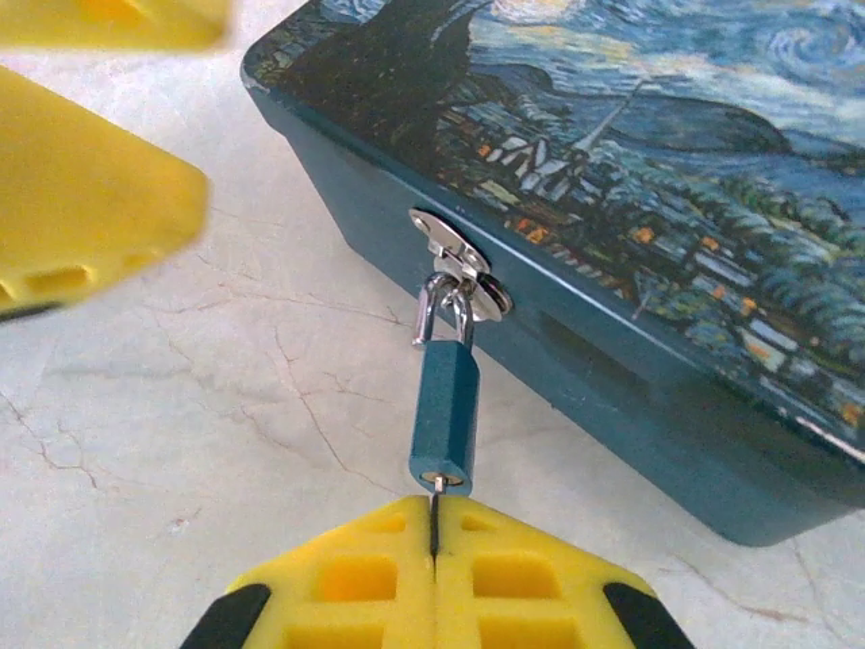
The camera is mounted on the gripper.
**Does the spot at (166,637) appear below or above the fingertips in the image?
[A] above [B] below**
[B] below

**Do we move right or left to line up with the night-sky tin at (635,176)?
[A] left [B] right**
[B] right

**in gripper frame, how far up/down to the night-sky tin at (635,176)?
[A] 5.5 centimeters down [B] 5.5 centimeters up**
[B] 5.5 centimeters up

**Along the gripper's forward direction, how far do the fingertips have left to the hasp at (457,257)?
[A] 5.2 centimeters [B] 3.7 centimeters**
[B] 3.7 centimeters

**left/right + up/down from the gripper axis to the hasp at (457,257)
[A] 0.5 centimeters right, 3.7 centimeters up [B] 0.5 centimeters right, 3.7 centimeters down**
[A] 0.5 centimeters right, 3.7 centimeters up

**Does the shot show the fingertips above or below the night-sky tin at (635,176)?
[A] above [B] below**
[B] below

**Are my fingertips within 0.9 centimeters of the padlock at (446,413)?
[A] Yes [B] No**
[B] No

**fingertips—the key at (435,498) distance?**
0.8 centimeters.

